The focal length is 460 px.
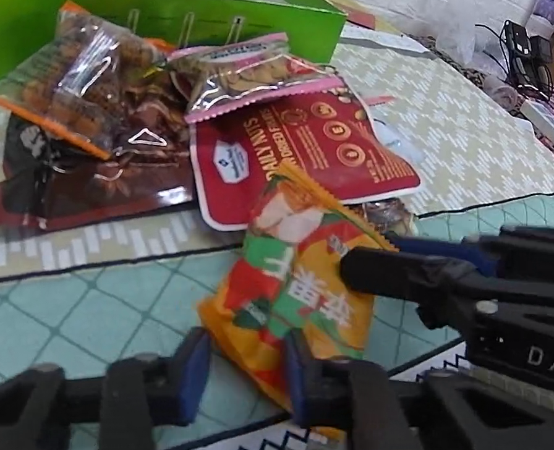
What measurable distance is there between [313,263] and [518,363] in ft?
0.263

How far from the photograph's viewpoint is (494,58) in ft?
3.309

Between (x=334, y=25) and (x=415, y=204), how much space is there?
154mm

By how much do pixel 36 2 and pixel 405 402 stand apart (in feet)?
0.861

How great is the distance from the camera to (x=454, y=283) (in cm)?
14.2

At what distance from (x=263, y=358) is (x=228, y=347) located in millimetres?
13

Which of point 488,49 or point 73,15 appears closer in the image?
point 73,15

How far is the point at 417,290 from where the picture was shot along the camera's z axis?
0.499 feet

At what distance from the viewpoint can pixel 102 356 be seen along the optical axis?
152mm

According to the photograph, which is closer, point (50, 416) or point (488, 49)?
point (50, 416)

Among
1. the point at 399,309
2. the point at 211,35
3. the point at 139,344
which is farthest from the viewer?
the point at 211,35

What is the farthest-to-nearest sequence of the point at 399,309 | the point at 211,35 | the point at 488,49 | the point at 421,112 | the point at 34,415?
the point at 488,49, the point at 421,112, the point at 211,35, the point at 399,309, the point at 34,415

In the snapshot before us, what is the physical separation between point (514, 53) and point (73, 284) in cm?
120.4

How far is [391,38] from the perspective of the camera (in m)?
0.587

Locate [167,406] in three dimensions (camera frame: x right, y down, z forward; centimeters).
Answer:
(-2.4, 4.1, 9.5)

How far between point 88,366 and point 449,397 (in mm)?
122

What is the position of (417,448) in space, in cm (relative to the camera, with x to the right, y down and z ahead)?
(2.2, 3.5, 6.4)

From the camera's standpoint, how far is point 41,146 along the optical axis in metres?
0.189

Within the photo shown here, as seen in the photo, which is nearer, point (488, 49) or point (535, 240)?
point (535, 240)

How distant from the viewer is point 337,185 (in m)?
0.222

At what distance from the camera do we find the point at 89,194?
195 millimetres

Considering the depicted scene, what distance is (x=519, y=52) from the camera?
3.389 feet

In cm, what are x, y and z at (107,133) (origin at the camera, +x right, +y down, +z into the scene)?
(-7.5, -4.1, 19.2)
